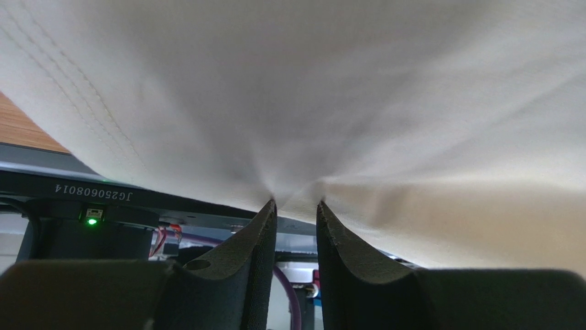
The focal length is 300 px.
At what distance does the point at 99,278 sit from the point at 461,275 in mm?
40

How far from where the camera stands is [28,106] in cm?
8.3

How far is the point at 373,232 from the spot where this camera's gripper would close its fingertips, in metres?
0.047

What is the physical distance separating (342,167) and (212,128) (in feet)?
0.179

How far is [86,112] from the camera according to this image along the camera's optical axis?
8.9 centimetres

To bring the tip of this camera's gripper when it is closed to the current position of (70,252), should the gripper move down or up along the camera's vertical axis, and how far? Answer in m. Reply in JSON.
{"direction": "down", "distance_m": 0.022}

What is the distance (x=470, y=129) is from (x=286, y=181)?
7.4 cm

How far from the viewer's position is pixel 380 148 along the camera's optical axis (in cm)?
11.0

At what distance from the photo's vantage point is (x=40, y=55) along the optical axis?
0.228 ft

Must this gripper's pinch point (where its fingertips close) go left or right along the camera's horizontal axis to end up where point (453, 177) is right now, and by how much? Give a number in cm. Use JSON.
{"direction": "right", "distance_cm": 6.8}

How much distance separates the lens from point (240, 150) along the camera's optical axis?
11.1cm

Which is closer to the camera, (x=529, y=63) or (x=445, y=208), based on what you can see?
(x=529, y=63)

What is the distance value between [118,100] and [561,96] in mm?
127

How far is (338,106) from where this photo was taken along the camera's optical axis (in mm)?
90

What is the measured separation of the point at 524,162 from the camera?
0.375ft

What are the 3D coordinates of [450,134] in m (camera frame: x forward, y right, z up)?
(0.100, 0.052, 0.011)

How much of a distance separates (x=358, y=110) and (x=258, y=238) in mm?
51

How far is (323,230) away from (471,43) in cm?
7.1

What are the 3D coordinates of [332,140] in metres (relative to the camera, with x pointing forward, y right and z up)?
(0.106, 0.012, 0.010)

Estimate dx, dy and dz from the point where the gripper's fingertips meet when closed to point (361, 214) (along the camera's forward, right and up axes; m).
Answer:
(0.004, 0.034, -0.005)

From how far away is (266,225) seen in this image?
110 mm

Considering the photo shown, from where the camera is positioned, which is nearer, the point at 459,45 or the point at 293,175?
the point at 459,45

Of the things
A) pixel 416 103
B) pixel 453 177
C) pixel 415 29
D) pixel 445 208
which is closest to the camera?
pixel 415 29

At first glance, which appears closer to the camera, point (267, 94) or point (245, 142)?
point (267, 94)

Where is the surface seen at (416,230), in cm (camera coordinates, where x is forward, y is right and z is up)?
(15.9, 6.4, -3.4)

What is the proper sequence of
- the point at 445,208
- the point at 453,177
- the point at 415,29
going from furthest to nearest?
the point at 445,208
the point at 453,177
the point at 415,29

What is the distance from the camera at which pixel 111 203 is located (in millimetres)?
156
